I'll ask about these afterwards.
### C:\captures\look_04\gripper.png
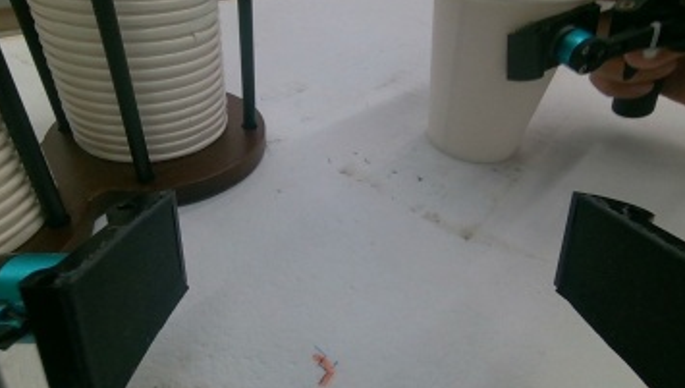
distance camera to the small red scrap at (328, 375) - 13.0 cm
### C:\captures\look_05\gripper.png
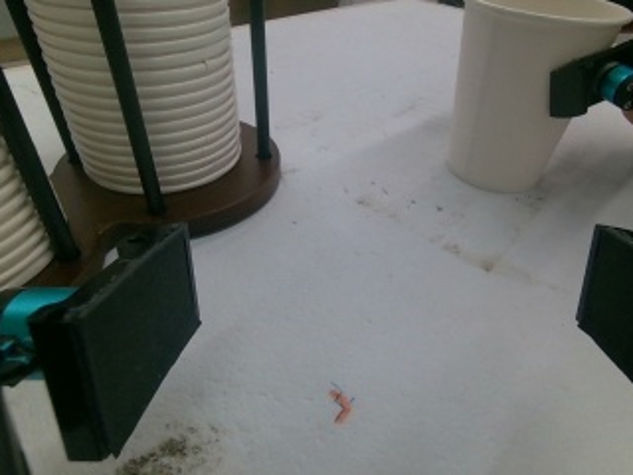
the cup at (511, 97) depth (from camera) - 19.6 cm
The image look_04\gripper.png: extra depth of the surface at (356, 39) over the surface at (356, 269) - 22.7 cm
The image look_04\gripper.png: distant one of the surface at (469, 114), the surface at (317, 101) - the surface at (317, 101)
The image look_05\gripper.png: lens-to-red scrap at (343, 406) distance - 13.2 cm
